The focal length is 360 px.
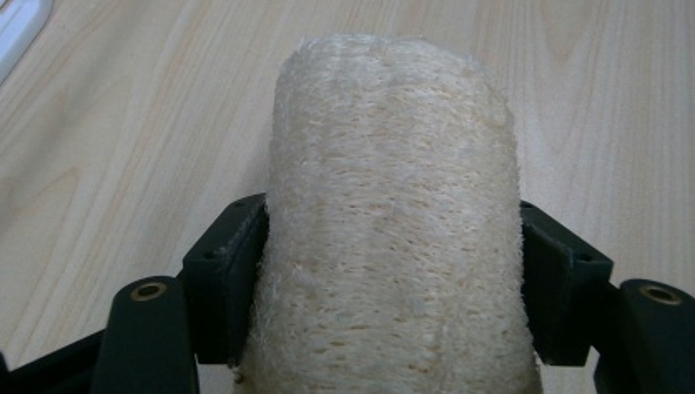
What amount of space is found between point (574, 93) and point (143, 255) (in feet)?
0.559

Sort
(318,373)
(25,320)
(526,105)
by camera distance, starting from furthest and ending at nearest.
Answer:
(526,105) > (25,320) > (318,373)

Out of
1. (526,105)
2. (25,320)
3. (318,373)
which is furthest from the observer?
(526,105)

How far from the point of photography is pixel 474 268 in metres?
0.054

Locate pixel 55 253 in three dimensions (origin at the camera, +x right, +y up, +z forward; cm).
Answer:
(-9.8, -1.9, 12.0)

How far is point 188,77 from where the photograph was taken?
144 mm

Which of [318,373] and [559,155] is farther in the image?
[559,155]

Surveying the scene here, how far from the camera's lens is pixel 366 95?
6.0 centimetres

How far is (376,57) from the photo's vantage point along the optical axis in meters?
0.064

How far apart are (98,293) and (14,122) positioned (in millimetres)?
80

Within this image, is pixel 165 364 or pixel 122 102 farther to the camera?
pixel 122 102

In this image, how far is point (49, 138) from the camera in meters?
0.134

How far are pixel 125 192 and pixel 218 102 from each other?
0.047 m

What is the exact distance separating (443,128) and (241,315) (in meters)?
0.050

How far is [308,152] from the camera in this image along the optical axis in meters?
0.060

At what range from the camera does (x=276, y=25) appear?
153 millimetres

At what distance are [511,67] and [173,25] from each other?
5.63 inches

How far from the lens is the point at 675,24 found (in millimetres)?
153

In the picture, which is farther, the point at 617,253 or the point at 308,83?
the point at 617,253

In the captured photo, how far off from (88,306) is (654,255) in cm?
18.6

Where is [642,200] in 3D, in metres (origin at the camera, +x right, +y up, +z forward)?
(0.104, -0.001, 0.127)

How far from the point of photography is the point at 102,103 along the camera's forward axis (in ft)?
0.458

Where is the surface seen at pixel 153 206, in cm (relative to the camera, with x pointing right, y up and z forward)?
(-6.8, -0.4, 12.5)
